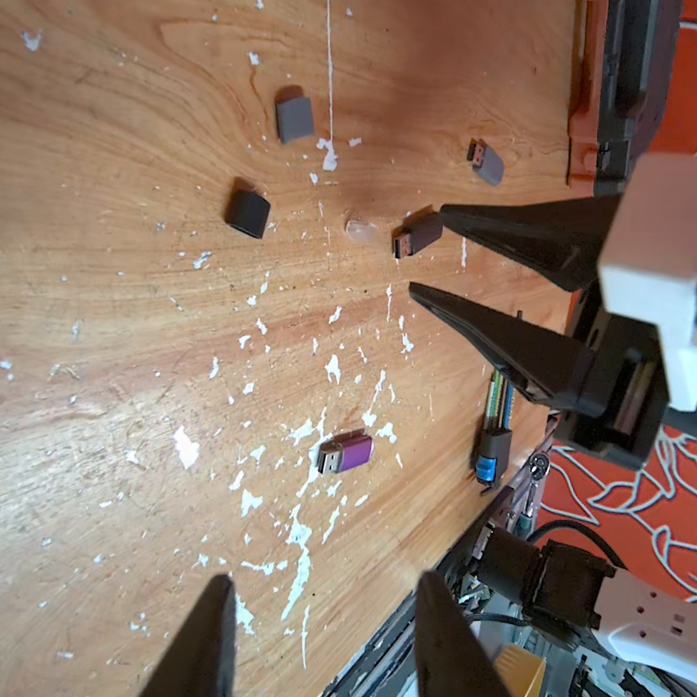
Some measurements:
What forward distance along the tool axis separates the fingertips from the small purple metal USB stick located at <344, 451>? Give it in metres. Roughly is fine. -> 0.16 m.
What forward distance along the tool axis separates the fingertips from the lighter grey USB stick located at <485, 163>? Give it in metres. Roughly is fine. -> 0.30 m.
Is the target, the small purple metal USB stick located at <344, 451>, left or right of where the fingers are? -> Right.
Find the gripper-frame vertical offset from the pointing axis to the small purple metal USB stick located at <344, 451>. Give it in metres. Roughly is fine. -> 0.10 m down.
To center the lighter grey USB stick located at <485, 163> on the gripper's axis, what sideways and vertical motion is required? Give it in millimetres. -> 116 mm right, 30 mm up.
